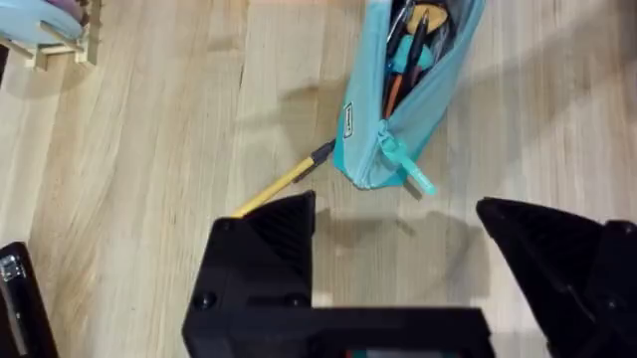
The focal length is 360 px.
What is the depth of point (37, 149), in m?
0.43
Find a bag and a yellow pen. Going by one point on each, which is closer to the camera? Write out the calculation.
Bag: pixel (413, 94), depth ≈ 29.1 cm
Yellow pen: pixel (284, 179), depth ≈ 38.0 cm
Comparison: 29.1 < 38.0
Closer: bag
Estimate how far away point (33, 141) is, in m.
0.44
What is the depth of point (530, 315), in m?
0.33
